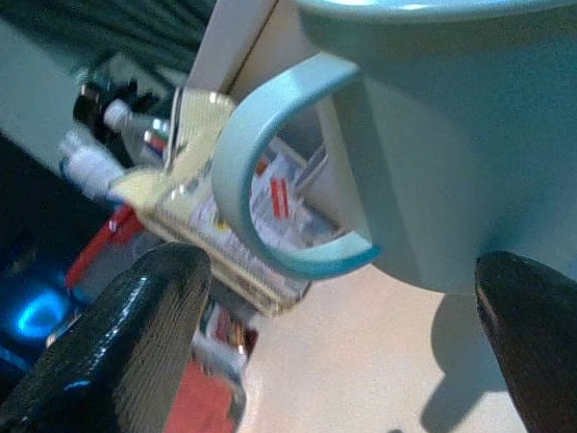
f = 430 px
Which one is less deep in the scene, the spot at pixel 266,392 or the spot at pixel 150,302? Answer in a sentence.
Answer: The spot at pixel 150,302 is nearer.
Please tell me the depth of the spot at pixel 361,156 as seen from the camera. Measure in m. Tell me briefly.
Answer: Somewhere near 0.099 meters.
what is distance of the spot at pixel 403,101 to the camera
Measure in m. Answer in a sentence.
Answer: It's roughly 0.081 meters from the lens.
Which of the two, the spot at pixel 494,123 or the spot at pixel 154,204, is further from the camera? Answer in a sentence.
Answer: I'd go with the spot at pixel 154,204.
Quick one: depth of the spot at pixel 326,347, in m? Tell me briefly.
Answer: Roughly 0.329 meters from the viewpoint.
